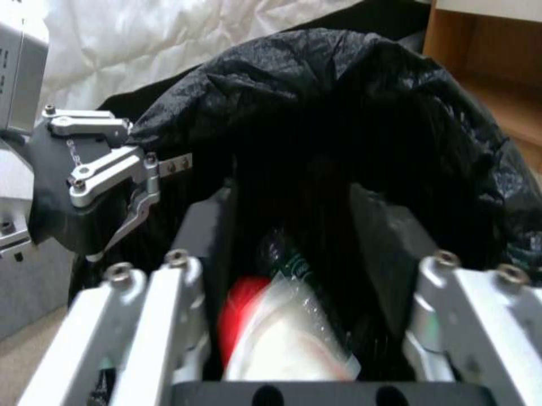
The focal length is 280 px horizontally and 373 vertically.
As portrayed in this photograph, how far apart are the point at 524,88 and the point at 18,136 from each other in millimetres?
1276

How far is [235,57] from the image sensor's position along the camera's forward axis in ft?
0.611

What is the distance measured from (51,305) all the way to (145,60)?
442 millimetres

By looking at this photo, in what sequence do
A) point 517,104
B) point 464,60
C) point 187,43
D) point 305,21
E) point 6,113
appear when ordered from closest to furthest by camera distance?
point 6,113
point 187,43
point 305,21
point 517,104
point 464,60

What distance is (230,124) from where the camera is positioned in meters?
0.198

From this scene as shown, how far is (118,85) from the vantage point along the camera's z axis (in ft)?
1.595

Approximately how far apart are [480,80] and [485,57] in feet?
0.281

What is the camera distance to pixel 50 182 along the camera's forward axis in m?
0.160

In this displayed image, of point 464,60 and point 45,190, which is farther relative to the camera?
point 464,60

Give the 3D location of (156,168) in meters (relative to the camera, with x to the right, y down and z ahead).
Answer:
(-0.081, -0.019, 0.190)

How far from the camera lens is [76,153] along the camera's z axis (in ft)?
0.581

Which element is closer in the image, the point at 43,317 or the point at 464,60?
the point at 43,317

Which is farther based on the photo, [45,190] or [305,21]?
[305,21]

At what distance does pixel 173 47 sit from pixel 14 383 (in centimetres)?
55.1

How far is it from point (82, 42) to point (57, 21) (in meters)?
0.033

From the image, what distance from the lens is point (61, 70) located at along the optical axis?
0.419 metres

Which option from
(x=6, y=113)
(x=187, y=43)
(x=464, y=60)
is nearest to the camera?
(x=6, y=113)

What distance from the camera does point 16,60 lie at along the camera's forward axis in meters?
0.142

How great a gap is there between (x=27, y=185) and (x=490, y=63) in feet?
4.378

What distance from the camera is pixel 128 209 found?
18.8 cm

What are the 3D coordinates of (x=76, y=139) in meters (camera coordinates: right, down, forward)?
(-0.133, -0.034, 0.184)

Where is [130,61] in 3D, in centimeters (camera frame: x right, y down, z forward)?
(-24.9, -18.9, 47.5)

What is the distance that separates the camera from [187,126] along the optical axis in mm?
193
